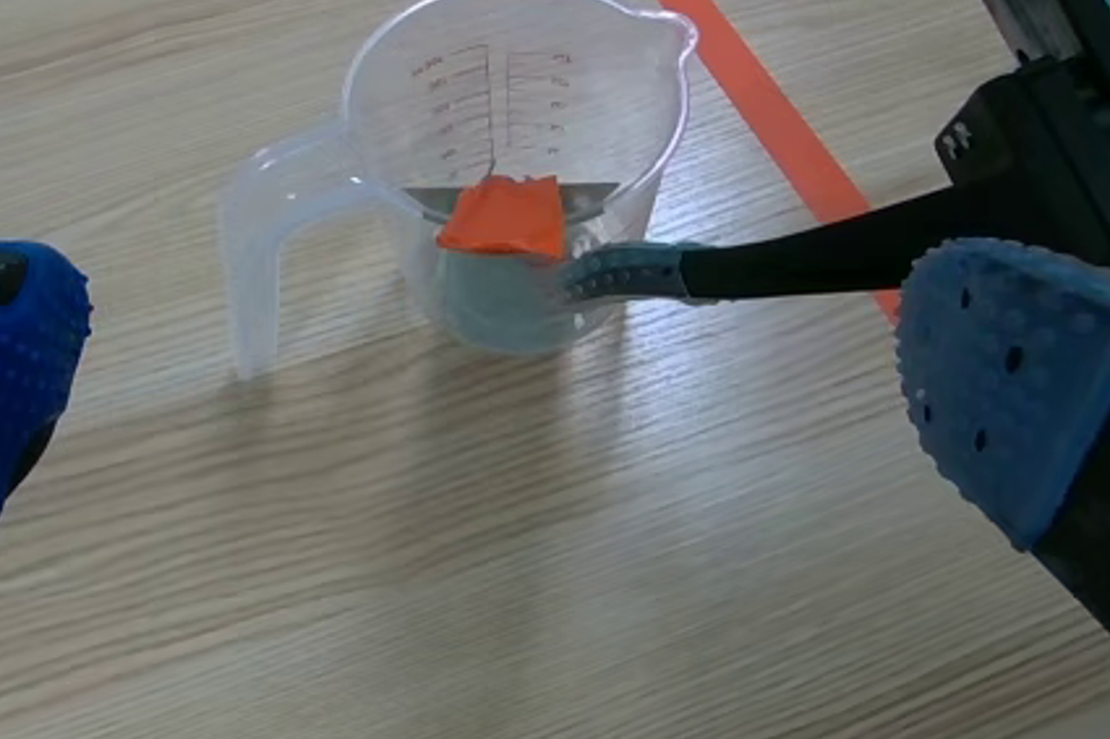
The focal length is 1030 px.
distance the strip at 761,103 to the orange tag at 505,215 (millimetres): 175
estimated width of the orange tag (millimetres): 27
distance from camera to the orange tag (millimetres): 252
